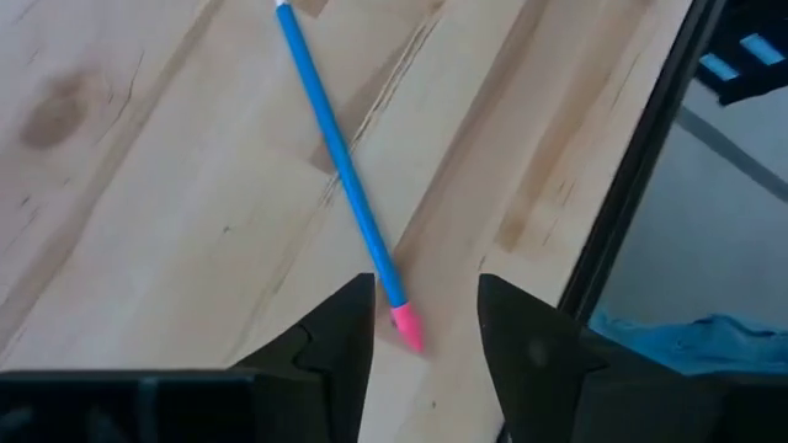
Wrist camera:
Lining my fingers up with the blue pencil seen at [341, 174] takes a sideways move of 3.6 centimeters left.
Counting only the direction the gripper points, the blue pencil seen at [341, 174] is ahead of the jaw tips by 8.8 centimeters.
